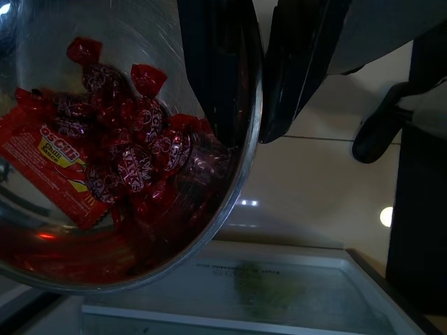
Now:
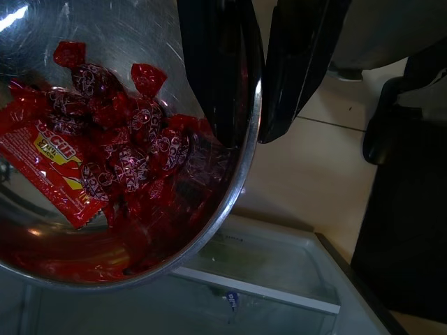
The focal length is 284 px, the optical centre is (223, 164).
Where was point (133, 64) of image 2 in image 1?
moved
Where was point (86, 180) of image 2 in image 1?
moved
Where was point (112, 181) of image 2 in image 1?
moved
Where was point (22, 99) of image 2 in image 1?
moved
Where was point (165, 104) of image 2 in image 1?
moved
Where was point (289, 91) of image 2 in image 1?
on the gripper
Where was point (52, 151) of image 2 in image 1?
moved
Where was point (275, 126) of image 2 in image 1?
on the gripper
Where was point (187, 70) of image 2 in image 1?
on the gripper
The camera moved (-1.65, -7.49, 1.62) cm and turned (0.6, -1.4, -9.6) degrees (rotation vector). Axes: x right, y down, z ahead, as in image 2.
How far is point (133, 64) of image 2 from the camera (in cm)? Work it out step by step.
In image 1: it moved, so can't triangulate
Estimated depth: about 14.7 cm
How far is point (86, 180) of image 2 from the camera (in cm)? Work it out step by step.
In image 1: it moved, so can't triangulate
Estimated depth: about 15.2 cm
